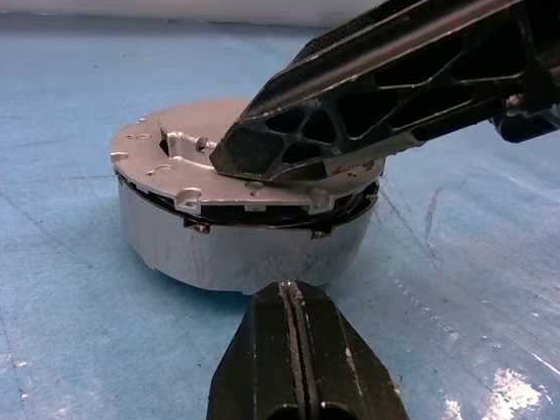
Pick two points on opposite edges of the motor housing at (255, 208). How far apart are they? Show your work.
Physical size ≈ 8.2 cm
Opposite edges: (110, 143), (355, 254)
Apparent size = √((355 - 110)² + (254 - 143)²) = 269 px
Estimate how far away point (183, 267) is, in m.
0.114
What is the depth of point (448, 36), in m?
0.065
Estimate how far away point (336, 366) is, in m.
0.066
